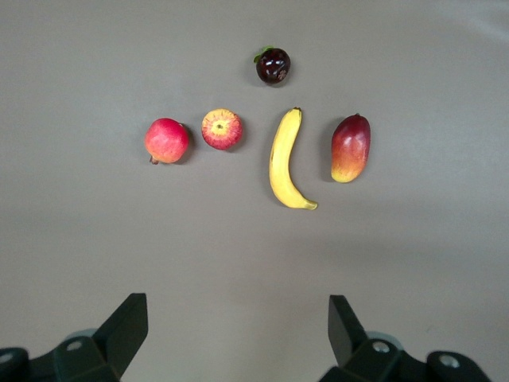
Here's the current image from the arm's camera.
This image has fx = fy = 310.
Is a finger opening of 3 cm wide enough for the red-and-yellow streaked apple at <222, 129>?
no

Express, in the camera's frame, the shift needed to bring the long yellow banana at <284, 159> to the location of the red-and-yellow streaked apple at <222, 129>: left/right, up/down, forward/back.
10.9 cm to the left, 4.9 cm up, 2.9 cm back

